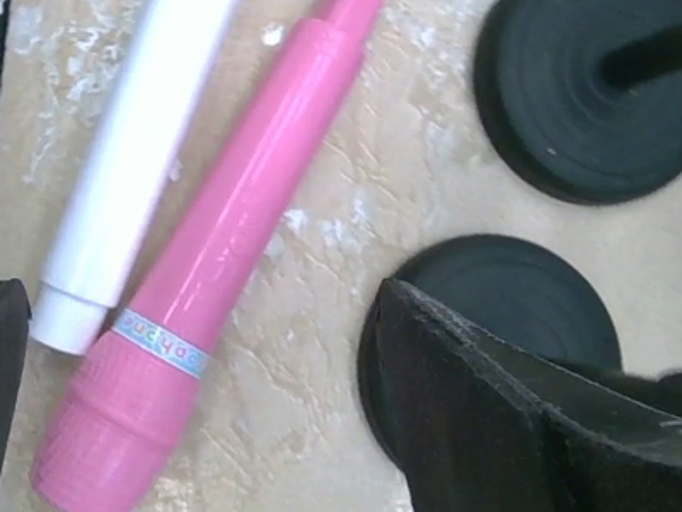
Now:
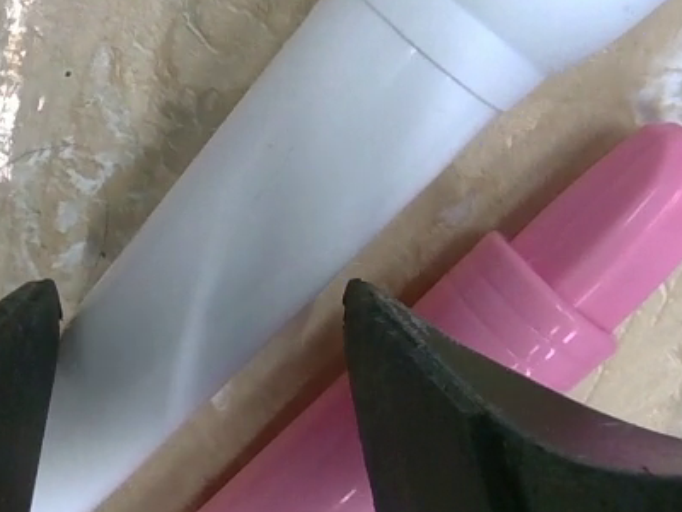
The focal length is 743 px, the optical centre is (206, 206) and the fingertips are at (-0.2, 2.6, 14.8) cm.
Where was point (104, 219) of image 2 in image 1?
[95, 64]
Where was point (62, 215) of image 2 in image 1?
[70, 65]
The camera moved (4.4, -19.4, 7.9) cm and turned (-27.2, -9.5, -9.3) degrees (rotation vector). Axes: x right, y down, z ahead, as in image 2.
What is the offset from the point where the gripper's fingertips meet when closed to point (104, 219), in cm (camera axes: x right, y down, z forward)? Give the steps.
Match in image 1: (95, 64)
Lens distortion: small
With the camera's turn undone = (95, 64) rotated by (27.2, 9.5, 9.3) degrees = (273, -381)
Disparity in y = -381 - 219 = -600 px
Pixels from centre = -381 - 206 = -587 px
Depth = (focal length · move down - pixels from centre · move ahead) / disparity = (743 · (-19.4) - (-587) · 7.9) / (-600) = (-14414.2 - (-4637.3)) / (-600) = -9776.9 / (-600) = 16.3 cm
Right of the camera = (x - centre x) · depth / focal length = (104 - 206) · 16.3 / 743 = -2.2 cm
Down from the camera = (y - centre y) · depth / focal length = (219 - 206) · 16.3 / 743 = 0.3 cm
From the fingertips = (right, down, depth) - fingertips = (-2.2, 0.3, 16.3) - (-0.2, 2.6, 14.8) = (-2.0, -2.3, 1.5) cm
Between the fingers? no
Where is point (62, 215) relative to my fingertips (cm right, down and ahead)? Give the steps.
Match in image 1: (70, 65)
Lens distortion: small
With the camera's turn undone = (70, 65) rotated by (27.2, 9.5, 9.3) degrees = (242, -382)
Disparity in y = -382 - 215 = -597 px
Pixels from centre = -382 - 206 = -588 px
Depth = (focal length · move down - pixels from centre · move ahead) / disparity = (743 · (-19.4) - (-588) · 7.9) / (-597) = (-14414.2 - (-4645.2)) / (-597) = -9769 / (-597) = 16.4 cm
Right of the camera = (x - centre x) · depth / focal length = (62 - 206) · 16.4 / 743 = -3.2 cm
Down from the camera = (y - centre y) · depth / focal length = (215 - 206) · 16.4 / 743 = 0.2 cm
From the fingertips = (right, down, depth) - fingertips = (-3.2, 0.2, 16.4) - (-0.2, 2.6, 14.8) = (-3.0, -2.4, 1.6) cm
Between the fingers? no
